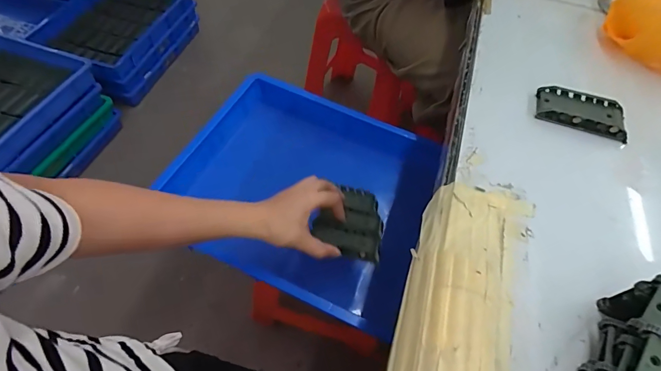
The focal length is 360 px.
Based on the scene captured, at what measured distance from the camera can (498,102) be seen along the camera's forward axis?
0.417 metres

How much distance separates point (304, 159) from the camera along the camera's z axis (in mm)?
724

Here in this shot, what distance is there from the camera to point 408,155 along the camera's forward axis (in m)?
0.685

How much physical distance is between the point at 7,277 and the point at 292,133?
55.6 cm

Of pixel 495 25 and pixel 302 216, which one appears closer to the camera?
pixel 302 216

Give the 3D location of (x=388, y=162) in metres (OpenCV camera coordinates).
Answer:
(0.111, -0.044, 0.697)

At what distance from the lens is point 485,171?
1.181 ft

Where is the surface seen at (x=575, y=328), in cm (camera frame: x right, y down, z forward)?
(19.0, 11.1, 28.0)

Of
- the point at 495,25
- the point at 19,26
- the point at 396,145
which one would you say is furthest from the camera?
the point at 19,26

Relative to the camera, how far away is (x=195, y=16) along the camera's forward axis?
1493mm

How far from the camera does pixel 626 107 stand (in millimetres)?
413

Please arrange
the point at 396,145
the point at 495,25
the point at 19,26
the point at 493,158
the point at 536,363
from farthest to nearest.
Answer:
the point at 19,26 → the point at 396,145 → the point at 495,25 → the point at 493,158 → the point at 536,363

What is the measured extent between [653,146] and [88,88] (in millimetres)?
1319

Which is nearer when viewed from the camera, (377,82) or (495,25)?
(495,25)

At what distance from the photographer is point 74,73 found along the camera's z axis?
1043 mm

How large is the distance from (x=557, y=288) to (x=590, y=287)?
0.028m

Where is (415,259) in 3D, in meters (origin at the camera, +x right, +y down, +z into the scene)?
(0.075, 0.065, 0.318)

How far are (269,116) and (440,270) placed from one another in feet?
1.670

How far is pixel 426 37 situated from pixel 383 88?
1.400ft

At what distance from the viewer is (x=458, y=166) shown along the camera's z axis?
0.359 m

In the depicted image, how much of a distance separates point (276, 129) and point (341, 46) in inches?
26.10

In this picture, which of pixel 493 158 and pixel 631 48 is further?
pixel 631 48

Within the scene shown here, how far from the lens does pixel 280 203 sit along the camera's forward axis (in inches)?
18.09
